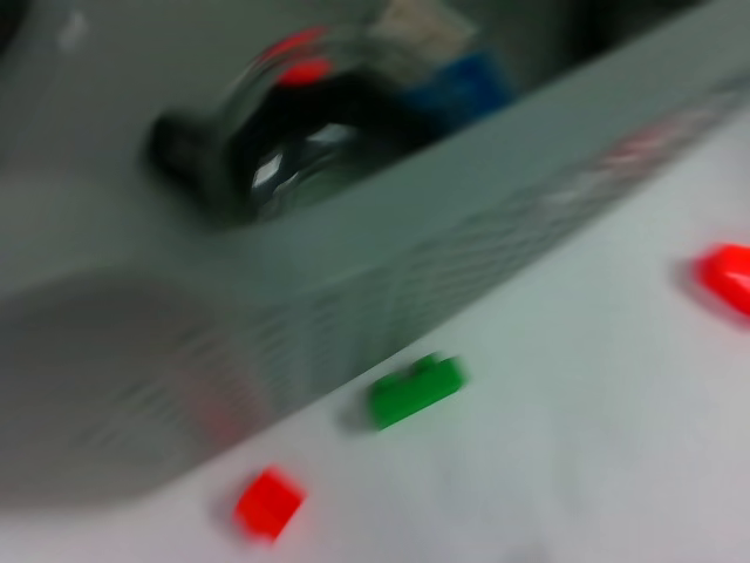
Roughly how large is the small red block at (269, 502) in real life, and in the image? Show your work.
Physical size ≈ 1.9 cm
Endpoints: (248, 530), (288, 479)
Size in pixels = √((288 − 248)² + (530 − 479)²) = 65 px
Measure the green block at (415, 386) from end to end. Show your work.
Physical size ≈ 3.2 cm
Endpoints: (369, 410), (457, 366)
Size in pixels = √((457 − 369)² + (410 − 366)²) = 98 px
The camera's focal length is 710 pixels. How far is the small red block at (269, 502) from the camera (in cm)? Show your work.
Depth = focal length × physical size / size in pixels = 710 × 1.9 / 65 = 20.8 cm
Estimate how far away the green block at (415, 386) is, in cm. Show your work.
Depth = focal length × physical size / size in pixels = 710 × 3.2 / 98 = 23.2 cm
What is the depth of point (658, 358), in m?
0.249
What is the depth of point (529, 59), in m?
0.276
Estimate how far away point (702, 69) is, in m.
0.094
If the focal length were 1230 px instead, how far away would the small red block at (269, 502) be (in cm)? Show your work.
Depth = focal length × physical size / size in pixels = 1230 × 1.9 / 65 = 36.0 cm
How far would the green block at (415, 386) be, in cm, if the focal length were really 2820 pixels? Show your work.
Depth = focal length × physical size / size in pixels = 2820 × 3.2 / 98 = 92.1 cm
